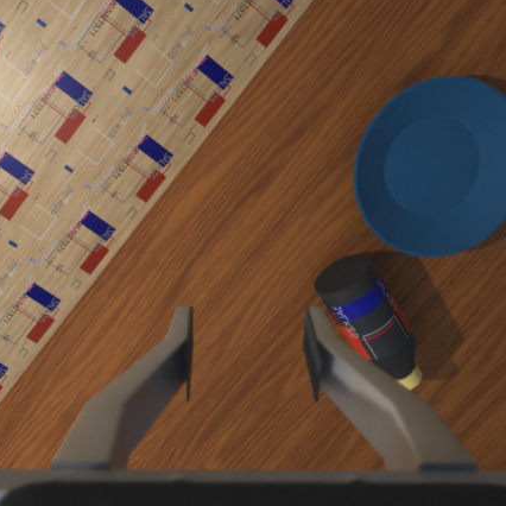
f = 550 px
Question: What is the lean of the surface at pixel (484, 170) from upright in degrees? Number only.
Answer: 66

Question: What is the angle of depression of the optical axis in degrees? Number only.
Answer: 70

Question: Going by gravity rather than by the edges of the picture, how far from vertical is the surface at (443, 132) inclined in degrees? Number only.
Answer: 90

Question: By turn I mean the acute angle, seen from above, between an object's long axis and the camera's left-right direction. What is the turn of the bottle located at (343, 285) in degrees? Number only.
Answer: 58

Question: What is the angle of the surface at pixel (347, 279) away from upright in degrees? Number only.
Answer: 1

